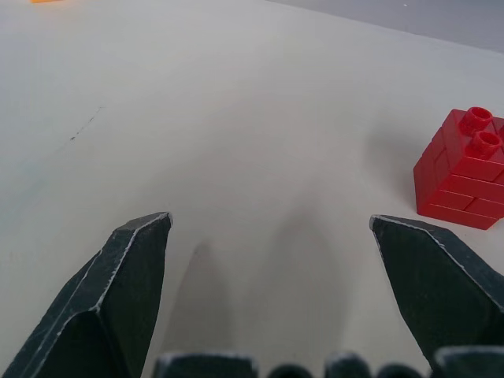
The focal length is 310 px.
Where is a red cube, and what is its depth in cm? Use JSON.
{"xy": [459, 169], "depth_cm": 12.0}
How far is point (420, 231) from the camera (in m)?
0.076
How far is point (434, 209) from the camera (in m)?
0.139
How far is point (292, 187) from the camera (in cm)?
14.8
